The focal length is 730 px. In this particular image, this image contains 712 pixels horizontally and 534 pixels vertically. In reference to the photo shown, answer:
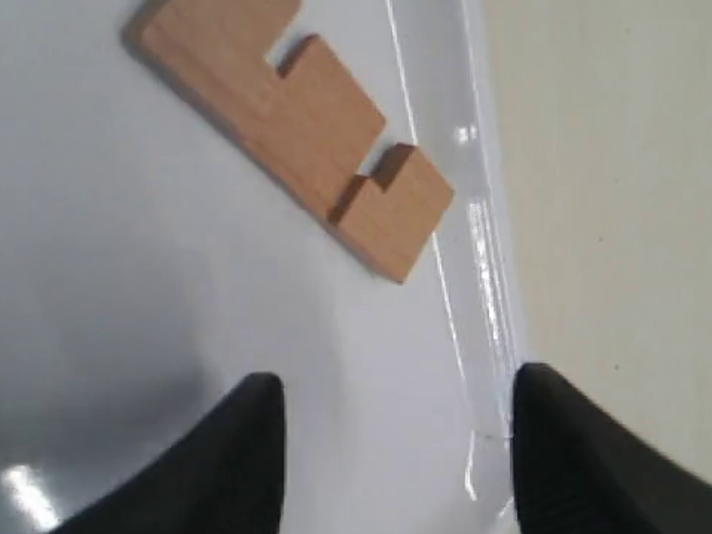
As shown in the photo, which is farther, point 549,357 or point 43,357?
point 549,357

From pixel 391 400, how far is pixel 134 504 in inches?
4.14

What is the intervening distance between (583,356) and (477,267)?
0.248ft

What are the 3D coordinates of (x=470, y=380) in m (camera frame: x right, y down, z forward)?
(0.031, 0.030, 0.196)

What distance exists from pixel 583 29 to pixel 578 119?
0.083 ft

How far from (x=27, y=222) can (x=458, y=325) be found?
0.362 feet

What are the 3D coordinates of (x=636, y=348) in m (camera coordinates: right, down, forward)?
(0.104, 0.030, 0.272)

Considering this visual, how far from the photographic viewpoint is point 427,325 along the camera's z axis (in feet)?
0.59

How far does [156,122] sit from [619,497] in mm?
88

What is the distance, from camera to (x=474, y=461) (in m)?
0.20

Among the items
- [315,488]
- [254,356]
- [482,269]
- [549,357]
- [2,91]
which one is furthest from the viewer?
[549,357]

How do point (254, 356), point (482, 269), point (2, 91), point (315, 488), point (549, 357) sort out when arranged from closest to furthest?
point (2, 91)
point (254, 356)
point (315, 488)
point (482, 269)
point (549, 357)

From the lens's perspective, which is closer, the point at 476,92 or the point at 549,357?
the point at 476,92

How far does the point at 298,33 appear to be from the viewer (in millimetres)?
137

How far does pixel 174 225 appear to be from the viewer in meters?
0.13

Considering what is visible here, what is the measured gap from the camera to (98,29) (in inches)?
4.35

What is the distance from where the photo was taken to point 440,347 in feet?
0.61

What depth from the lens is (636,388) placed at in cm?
27.8

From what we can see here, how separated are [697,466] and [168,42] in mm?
320

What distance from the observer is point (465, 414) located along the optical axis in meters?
0.20

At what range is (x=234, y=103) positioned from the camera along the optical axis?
12.4cm

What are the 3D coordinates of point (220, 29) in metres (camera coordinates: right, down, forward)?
(-0.022, -0.039, 0.120)

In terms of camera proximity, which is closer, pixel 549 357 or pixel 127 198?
pixel 127 198
